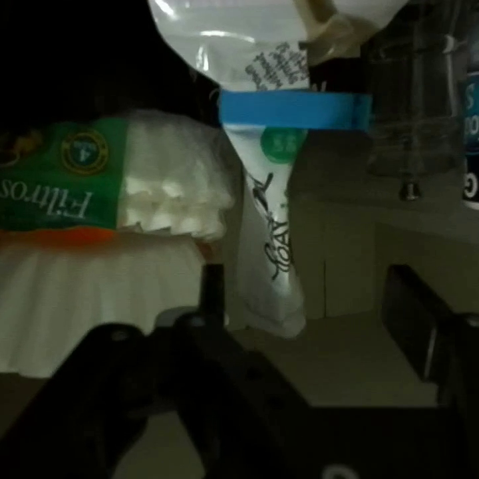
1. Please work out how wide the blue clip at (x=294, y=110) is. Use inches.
Approx. 0.6 in
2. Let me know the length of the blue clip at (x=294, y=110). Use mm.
Approx. 63 mm
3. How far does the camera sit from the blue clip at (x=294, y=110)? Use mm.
Approx. 195 mm
